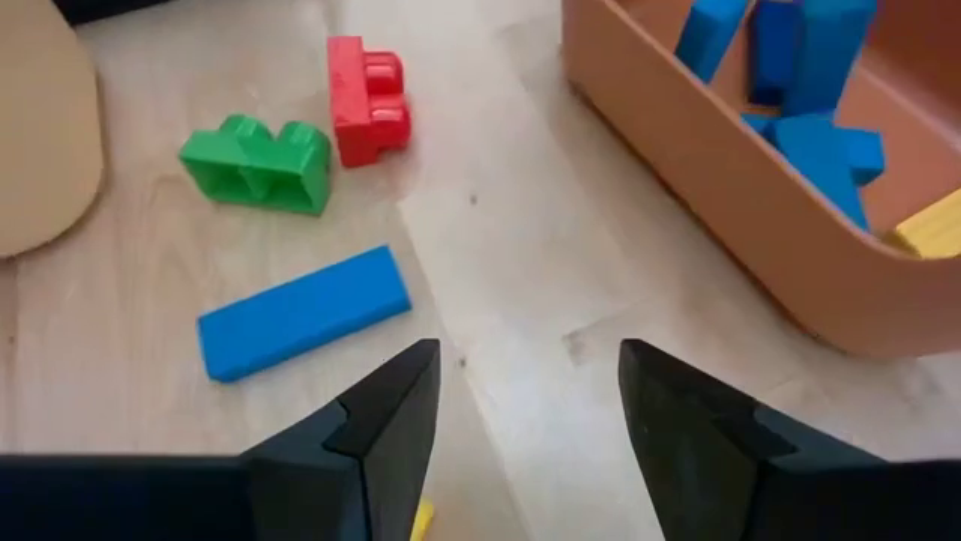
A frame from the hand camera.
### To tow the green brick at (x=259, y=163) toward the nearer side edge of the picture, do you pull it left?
yes

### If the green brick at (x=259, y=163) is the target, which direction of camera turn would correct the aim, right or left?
left

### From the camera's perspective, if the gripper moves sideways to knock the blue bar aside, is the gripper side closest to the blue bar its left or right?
left

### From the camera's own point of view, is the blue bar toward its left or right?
left

